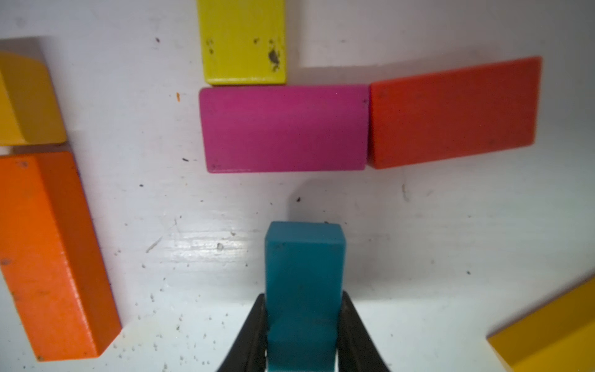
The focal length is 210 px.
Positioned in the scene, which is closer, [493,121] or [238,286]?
[493,121]

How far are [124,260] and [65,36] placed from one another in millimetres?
87

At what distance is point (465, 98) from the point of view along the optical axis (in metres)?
0.073

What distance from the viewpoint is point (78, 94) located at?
0.081 m

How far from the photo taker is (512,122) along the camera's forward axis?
0.075 meters

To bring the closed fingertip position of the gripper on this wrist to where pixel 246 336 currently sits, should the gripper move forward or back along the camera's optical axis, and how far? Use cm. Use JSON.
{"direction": "back", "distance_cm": 2.6}

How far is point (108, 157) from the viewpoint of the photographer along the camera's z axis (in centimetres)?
8.7

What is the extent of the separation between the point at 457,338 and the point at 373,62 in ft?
0.452

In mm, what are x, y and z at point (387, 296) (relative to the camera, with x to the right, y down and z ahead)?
(47, 53, 107)

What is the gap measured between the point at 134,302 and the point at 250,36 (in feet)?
0.414

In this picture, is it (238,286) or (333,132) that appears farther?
(238,286)

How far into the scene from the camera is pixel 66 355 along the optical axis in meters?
0.095

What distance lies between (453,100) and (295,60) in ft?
0.193

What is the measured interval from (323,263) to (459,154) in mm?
63

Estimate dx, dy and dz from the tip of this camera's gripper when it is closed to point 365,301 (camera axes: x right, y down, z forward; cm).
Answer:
(3.5, 0.5, 1.2)

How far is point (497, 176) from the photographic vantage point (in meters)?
0.092

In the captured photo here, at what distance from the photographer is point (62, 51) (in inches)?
3.06

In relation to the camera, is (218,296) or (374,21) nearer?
(374,21)

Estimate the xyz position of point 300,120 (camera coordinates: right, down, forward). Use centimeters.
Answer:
(0.2, -2.1, 7.4)

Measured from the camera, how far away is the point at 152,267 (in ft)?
0.329

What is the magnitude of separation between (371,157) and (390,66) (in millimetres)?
35

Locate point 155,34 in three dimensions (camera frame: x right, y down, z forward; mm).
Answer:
(-53, -52, 78)

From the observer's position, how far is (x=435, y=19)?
79mm

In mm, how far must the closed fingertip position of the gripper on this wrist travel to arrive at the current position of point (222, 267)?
40

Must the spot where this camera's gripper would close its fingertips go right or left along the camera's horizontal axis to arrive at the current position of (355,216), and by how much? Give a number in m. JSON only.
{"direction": "right", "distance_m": 0.027}
